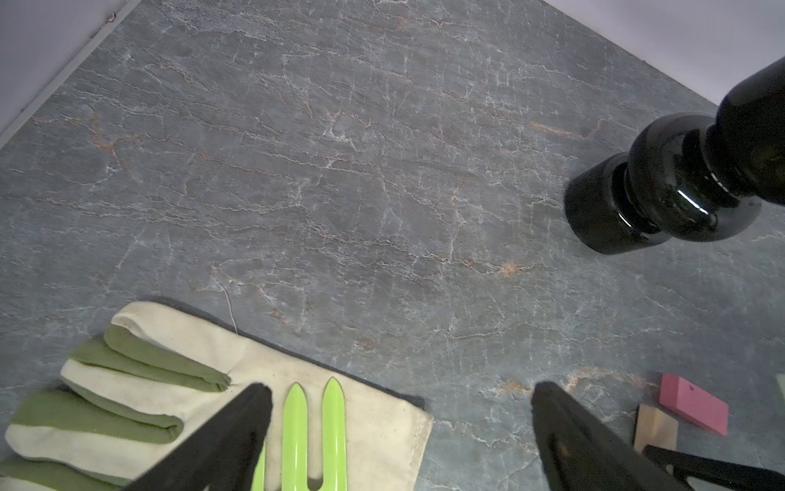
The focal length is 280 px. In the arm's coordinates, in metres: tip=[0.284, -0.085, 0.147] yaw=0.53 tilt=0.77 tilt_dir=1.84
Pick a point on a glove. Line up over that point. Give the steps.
Glove: pixel (169, 339)
Where the gripper would land: (355, 355)
Offset right in the image: about -0.130 m
Offset up in the image: about 0.014 m
Image right, in the arm's axes = (cos(yaw), sin(yaw)) = (cos(0.53), sin(0.53)) = (0.863, 0.506)
Image up, in the arm's axes = (-sin(yaw), cos(yaw)) = (-0.506, 0.863)
Move = offset right * image right + offset up * image up = -0.130 * (0.863, 0.506) + 0.014 * (-0.506, 0.863) = (-0.119, -0.054) m
New position = tip + move = (0.284, -0.085) + (-0.119, -0.054) = (0.165, -0.139) m
Distance to move = sqrt((-0.119)^2 + (-0.054)^2) = 0.131 m
Lined up already (within 0.02 m)? 0.131 >= 0.02, so no
